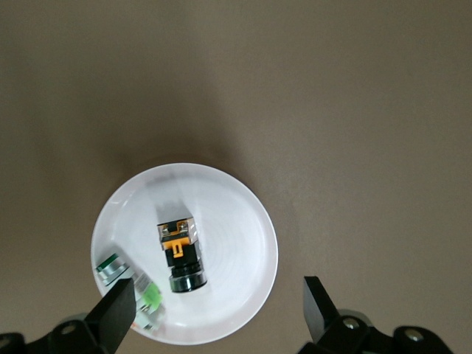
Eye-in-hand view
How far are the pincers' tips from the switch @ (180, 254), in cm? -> 10.0
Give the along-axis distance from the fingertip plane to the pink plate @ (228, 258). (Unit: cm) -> 12.3
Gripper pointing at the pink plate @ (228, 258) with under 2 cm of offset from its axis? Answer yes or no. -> no
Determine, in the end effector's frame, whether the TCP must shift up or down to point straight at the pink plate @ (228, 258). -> down
